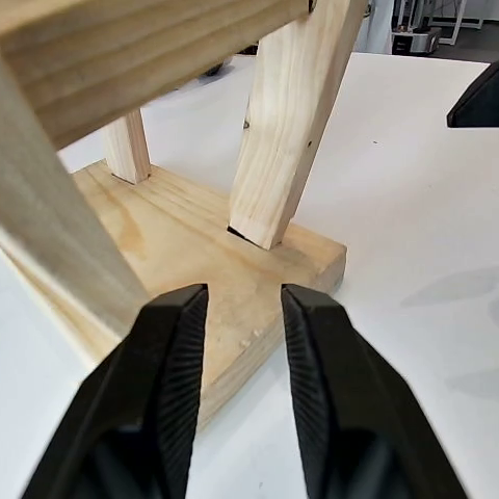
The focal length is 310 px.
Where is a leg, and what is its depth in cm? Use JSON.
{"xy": [301, 57], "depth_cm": 12.8}
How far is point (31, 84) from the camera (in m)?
0.07
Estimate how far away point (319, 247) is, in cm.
18.4
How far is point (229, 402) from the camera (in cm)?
14.6
